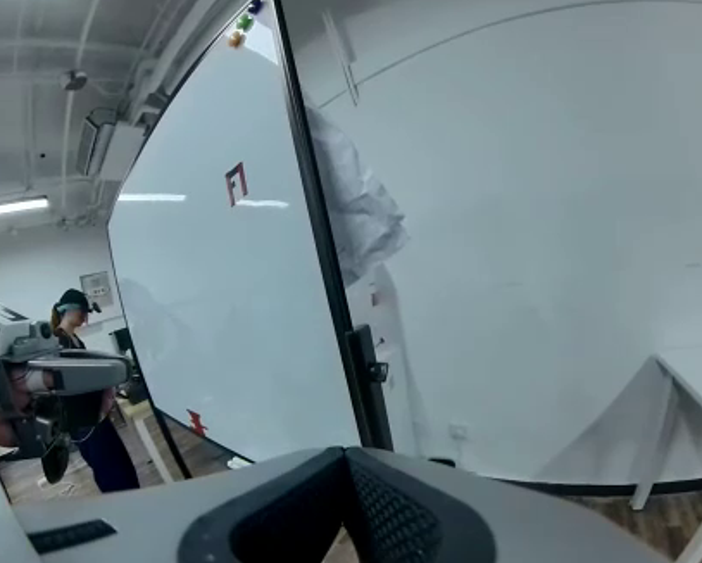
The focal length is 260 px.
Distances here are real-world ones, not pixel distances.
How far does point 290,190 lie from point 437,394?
1225 millimetres

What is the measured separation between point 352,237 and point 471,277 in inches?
35.36

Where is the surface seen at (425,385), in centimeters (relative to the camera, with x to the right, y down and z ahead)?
(38.6, 52.7, 123.7)

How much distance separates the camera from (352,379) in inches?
12.08

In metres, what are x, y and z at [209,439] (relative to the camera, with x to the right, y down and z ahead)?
(-0.434, 0.469, 0.636)

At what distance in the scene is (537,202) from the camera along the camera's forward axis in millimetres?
889

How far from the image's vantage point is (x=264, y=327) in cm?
39.6

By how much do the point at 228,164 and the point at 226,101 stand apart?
0.115 m

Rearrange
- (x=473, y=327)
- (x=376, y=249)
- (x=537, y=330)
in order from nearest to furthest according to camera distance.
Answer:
(x=376, y=249), (x=537, y=330), (x=473, y=327)

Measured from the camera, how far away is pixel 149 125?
6.040 ft

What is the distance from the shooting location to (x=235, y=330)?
444 millimetres

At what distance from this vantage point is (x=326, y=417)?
35.2 centimetres

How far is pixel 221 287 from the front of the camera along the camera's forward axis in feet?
1.460

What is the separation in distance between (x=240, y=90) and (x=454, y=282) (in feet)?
3.351

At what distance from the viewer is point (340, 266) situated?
34.2 cm

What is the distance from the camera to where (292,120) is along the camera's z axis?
31.4 cm

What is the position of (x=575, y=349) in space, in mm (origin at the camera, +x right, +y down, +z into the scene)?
(918, 243, 851)

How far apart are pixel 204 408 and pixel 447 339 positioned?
1.025 meters

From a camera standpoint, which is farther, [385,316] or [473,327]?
[385,316]

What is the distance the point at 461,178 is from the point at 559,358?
33.41 inches

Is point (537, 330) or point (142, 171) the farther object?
point (537, 330)

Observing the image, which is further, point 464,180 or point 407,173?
point 407,173

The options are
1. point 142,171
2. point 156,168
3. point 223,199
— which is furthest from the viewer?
point 142,171
